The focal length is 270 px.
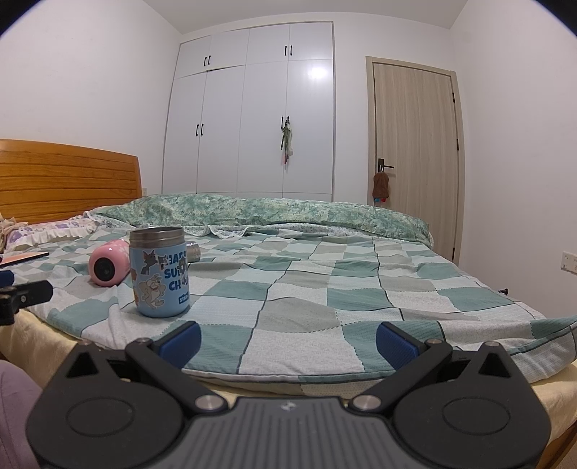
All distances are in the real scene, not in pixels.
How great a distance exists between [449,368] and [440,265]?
62.9 cm

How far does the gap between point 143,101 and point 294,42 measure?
63.52 inches

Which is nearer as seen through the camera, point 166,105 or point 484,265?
point 484,265

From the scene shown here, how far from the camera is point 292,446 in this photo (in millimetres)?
43

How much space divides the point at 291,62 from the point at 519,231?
245.1 cm

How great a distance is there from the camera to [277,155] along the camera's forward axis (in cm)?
231.8

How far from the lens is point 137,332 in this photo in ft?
0.85

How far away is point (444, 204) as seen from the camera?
2146mm

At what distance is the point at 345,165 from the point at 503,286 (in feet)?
5.41

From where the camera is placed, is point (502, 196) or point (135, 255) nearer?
point (135, 255)

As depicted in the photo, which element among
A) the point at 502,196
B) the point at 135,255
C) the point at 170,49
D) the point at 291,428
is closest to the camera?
the point at 291,428

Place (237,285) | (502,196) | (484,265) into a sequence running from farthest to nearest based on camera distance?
(484,265), (502,196), (237,285)

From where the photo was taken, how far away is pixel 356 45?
6.479ft

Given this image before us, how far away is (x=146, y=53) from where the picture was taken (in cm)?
178.2

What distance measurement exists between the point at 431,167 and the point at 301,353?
2.44 metres

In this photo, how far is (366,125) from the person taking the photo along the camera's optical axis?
2139 mm

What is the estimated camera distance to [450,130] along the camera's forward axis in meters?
2.00

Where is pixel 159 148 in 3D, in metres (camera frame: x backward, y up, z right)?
(-2.408, 1.176, -1.406)

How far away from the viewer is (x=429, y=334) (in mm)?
248

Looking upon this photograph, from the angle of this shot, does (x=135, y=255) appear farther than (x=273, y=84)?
No

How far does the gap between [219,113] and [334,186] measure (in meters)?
1.36

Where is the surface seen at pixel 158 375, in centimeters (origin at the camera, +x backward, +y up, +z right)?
(-6.7, -3.4, -4.0)

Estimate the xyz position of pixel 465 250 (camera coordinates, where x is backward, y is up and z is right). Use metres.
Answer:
(-2.123, 0.084, 1.607)
